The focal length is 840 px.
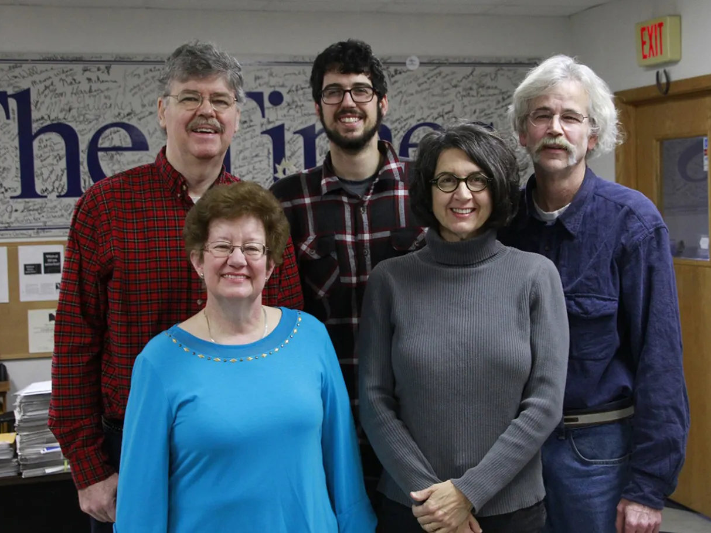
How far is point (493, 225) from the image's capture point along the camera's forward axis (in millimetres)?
1790

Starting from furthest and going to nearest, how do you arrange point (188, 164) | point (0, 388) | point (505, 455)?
1. point (0, 388)
2. point (188, 164)
3. point (505, 455)

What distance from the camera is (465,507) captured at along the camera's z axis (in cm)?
167

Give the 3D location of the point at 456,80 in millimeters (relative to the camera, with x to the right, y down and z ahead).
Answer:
(599, -1106, 4983)

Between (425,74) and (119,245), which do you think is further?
(425,74)

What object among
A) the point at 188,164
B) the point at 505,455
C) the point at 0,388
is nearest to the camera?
the point at 505,455

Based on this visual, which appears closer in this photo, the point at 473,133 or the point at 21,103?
the point at 473,133

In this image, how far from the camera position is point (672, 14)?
405cm

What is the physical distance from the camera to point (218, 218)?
1689 millimetres

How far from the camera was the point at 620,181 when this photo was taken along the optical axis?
4559mm

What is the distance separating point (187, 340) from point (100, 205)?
1.54 feet

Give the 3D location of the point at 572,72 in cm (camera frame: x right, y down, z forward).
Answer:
(50, -45, 194)

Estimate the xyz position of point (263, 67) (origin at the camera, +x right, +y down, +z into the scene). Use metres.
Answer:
(-0.52, -1.12, 4.75)

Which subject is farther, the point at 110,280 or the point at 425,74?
the point at 425,74

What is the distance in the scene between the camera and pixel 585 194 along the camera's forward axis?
1.92 metres

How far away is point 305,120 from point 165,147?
2.80m

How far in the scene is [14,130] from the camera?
453 centimetres

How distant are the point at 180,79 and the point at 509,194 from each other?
807 millimetres

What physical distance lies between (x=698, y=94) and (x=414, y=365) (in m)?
2.91

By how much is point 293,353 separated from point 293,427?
0.51 ft

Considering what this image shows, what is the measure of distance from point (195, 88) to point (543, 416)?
1.07 metres

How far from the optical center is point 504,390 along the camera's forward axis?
5.56 ft

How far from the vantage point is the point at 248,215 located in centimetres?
170
